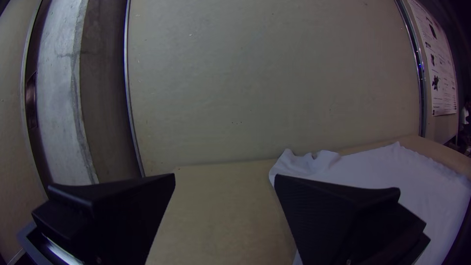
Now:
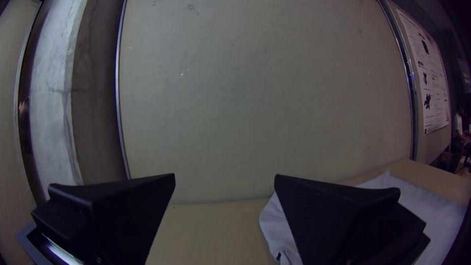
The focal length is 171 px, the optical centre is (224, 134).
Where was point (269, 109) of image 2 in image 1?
[277, 68]
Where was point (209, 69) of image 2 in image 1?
[217, 30]
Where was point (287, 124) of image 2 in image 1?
[296, 84]
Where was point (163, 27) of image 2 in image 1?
out of view
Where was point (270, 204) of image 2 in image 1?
[280, 164]
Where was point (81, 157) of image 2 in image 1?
[87, 117]
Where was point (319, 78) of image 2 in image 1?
[326, 42]
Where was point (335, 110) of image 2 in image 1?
[343, 74]
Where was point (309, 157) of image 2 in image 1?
[319, 119]
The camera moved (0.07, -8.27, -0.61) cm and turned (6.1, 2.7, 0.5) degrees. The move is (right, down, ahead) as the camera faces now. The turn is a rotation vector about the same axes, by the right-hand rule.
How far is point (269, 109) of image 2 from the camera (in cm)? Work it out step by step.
In image 1: (277, 68)
Lens distortion: too large to triangulate
Depth ≈ 55.3 cm
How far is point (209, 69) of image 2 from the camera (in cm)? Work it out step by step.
In image 1: (217, 30)
Lens distortion: too large to triangulate
Depth ≈ 54.0 cm
